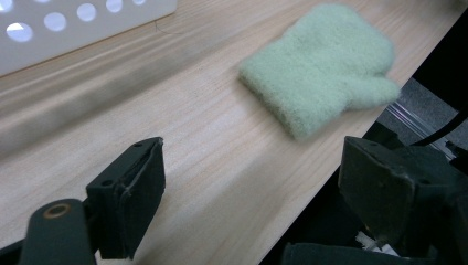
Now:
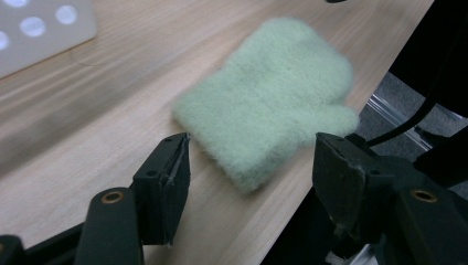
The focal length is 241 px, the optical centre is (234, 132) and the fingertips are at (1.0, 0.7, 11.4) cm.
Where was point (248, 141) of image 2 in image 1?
[305, 93]
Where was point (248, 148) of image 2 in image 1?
[306, 99]
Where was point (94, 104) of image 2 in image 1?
[175, 62]
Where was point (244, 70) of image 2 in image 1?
[300, 40]
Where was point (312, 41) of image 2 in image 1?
[358, 22]
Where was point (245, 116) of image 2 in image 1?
[302, 76]
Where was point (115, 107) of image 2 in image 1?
[191, 66]
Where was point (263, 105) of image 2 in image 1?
[316, 69]
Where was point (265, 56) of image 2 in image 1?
[317, 32]
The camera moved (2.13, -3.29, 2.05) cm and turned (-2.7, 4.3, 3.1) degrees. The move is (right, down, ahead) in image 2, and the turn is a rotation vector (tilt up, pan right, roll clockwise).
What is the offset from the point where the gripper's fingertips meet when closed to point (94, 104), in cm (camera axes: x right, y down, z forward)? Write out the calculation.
In image 1: (175, 62)
Lens distortion: small
With the camera's turn undone = (175, 62) rotated by (2.7, -4.3, -3.1) degrees = (150, 52)
Shift in x = 150 - 94 = 56 px
Pixels from centre = 150 - 234 = -84 px
Depth = (focal length * move right - pixels from centre * move ahead) / shift = (241 * 2.13 - (-84) * 2.05) / 56 = (513.33 - (-172.2)) / 56 = 685.53 / 56 = 12.2 cm
Right of the camera = (x - centre x) * depth / focal length = (94 - 234) * 12.2 / 241 = -7.1 cm
Down from the camera = (y - centre y) * depth / focal length = (104 - 132) * 12.2 / 241 = -1.4 cm
Offset = (right, down, depth) - fingertips = (-7.1, -1.4, 12.2) - (1.0, 0.7, 11.4) = (-8.1, -2.1, 0.8) cm
Would closing now pinch that exact spot? no
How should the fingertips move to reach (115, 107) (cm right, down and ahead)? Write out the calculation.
In image 1: (191, 66)
Lens distortion: small
With the camera's turn undone = (191, 66) rotated by (2.7, -4.3, -3.1) degrees = (167, 55)
Shift in x = 167 - 115 = 52 px
Pixels from centre = 167 - 234 = -67 px
Depth = (focal length * move right - pixels from centre * move ahead) / shift = (241 * 2.13 - (-67) * 2.05) / 52 = (513.33 - (-137.35)) / 52 = 650.68 / 52 = 12.5 cm
Right of the camera = (x - centre x) * depth / focal length = (115 - 234) * 12.5 / 241 = -6.2 cm
Down from the camera = (y - centre y) * depth / focal length = (107 - 132) * 12.5 / 241 = -1.3 cm
Offset = (right, down, depth) - fingertips = (-6.2, -1.3, 12.5) - (1.0, 0.7, 11.4) = (-7.2, -2.0, 1.1) cm
Would closing now pinch that exact spot? no
